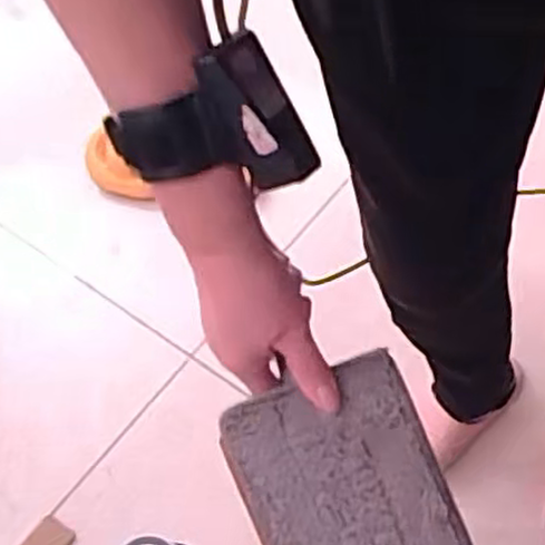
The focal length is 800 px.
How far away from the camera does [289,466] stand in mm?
472

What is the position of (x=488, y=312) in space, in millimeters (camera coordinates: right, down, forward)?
(231, 42, 842)

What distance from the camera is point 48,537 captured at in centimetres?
115.5

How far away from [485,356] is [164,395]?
1.814 feet

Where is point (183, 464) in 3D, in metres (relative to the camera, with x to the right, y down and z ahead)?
(-0.141, 0.309, 1.294)

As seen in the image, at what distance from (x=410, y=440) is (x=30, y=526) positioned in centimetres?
87.2

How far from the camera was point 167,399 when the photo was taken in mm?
1291

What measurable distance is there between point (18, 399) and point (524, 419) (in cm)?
84.1

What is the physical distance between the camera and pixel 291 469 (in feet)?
1.547

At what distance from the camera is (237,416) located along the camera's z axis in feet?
1.578

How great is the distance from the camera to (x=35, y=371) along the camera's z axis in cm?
146.4

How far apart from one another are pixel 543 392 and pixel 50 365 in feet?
2.824

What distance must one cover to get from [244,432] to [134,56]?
0.683ft

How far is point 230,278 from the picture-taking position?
46.3cm

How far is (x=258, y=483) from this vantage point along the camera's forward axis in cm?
47.0

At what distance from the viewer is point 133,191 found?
1.426 m

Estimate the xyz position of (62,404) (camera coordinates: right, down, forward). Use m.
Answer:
(-0.346, 0.227, 1.407)
